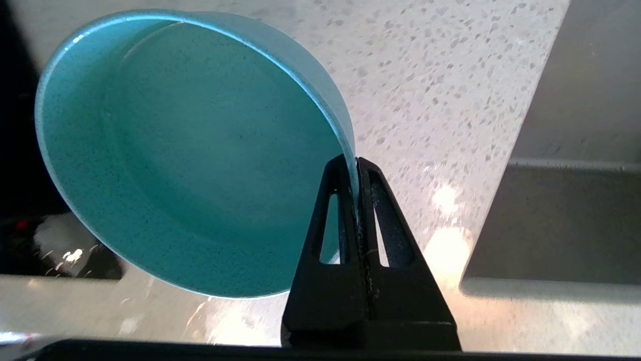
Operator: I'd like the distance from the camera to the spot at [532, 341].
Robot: around 0.31 meters
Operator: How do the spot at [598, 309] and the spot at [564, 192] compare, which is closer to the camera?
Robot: the spot at [598, 309]
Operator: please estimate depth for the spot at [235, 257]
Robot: around 0.18 meters
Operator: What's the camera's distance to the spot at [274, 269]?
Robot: around 0.18 meters
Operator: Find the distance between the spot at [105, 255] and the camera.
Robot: around 0.25 meters
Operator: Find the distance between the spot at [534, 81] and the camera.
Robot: around 0.19 meters
